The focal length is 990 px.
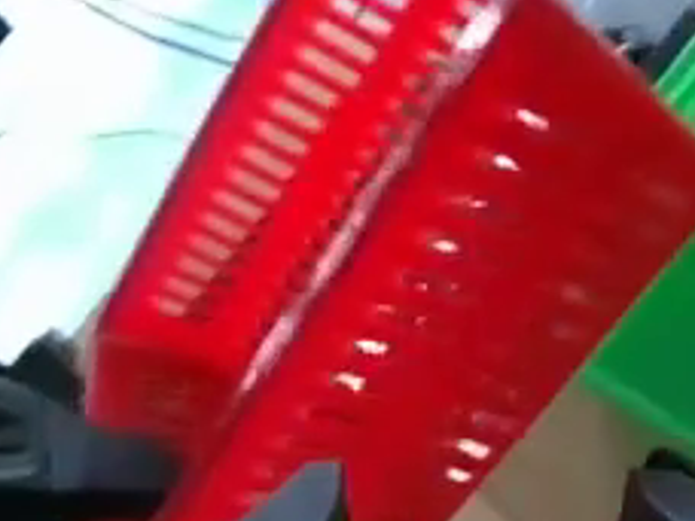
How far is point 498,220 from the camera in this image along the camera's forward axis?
0.575ft

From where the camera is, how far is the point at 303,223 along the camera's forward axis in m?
0.274

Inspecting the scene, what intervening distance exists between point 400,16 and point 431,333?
108mm

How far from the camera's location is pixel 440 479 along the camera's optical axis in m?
0.200

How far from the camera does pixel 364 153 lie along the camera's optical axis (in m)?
0.269

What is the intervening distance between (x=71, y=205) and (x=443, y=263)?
2550 millimetres

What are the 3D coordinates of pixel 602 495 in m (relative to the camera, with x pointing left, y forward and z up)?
(-0.131, 0.492, -0.120)

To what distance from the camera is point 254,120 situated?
26.8 cm

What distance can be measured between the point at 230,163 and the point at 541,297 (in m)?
0.115

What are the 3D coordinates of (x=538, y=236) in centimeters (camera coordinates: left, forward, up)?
(-3.5, 17.8, 0.4)

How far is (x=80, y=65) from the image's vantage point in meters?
3.022

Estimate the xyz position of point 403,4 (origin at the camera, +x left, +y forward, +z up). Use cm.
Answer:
(-1.5, 25.9, 6.5)

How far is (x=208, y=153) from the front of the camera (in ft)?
0.884

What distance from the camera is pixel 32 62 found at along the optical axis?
319.5 cm

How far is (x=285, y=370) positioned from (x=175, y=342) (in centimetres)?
9.7

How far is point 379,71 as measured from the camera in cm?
26.5
